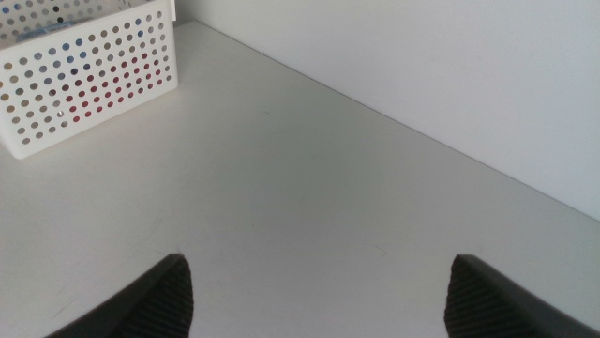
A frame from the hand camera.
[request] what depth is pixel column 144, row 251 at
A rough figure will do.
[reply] 44 centimetres
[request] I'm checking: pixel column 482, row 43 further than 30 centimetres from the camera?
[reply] yes
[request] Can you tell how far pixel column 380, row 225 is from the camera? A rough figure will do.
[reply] 49 centimetres
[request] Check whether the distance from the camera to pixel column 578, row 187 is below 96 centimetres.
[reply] yes
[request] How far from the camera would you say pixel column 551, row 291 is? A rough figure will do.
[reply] 44 centimetres
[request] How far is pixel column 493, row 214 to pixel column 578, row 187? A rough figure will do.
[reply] 11 centimetres
